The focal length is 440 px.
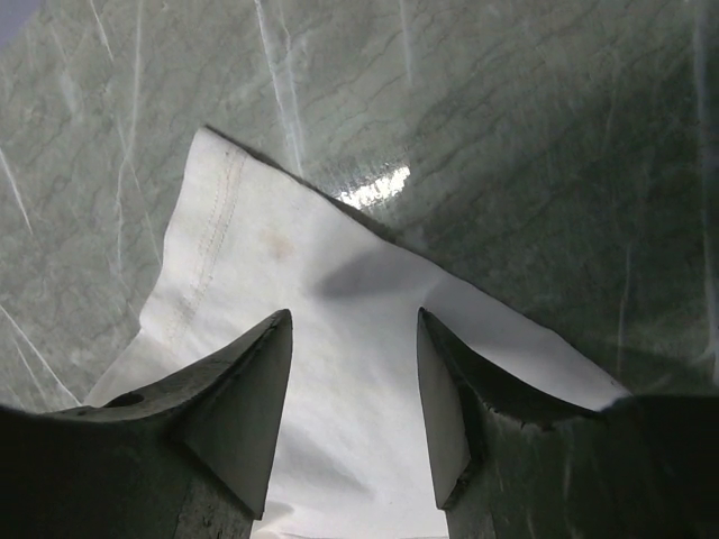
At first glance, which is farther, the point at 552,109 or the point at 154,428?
the point at 552,109

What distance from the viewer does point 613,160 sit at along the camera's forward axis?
116 mm

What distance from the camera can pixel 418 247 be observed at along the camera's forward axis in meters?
0.143

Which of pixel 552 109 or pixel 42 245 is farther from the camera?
pixel 42 245

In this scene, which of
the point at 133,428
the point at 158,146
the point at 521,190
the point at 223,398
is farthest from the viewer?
the point at 158,146

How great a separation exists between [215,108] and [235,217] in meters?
0.038

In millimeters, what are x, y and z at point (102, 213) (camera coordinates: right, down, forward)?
(-113, -23, 186)

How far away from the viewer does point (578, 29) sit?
0.357 feet

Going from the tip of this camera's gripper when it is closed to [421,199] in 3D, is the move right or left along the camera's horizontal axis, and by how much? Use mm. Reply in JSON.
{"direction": "right", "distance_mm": 22}

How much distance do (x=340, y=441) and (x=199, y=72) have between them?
150mm

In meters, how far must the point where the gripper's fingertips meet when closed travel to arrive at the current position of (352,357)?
0.023

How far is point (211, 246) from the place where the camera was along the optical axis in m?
0.169

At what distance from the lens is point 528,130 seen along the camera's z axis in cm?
12.1

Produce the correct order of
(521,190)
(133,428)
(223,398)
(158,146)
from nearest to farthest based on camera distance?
(133,428) → (223,398) → (521,190) → (158,146)

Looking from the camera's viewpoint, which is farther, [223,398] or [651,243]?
[651,243]

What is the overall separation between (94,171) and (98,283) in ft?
0.177

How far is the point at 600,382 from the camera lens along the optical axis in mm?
138

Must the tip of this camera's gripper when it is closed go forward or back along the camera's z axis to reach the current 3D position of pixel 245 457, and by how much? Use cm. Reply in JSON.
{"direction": "back", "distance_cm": 5.2}

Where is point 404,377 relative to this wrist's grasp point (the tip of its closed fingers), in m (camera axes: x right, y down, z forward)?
(0.019, 0.022, 0.013)

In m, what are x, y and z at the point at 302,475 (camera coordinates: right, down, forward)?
(-0.030, 0.094, 0.199)

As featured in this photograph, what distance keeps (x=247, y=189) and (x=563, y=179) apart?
101 mm

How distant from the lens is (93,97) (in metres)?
0.166

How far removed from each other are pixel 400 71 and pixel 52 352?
0.763ft

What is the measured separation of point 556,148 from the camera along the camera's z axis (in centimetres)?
12.0

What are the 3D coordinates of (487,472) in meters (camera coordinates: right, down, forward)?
(0.017, 0.029, 0.063)

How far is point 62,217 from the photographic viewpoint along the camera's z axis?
0.195m

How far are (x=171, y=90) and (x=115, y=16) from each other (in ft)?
0.102
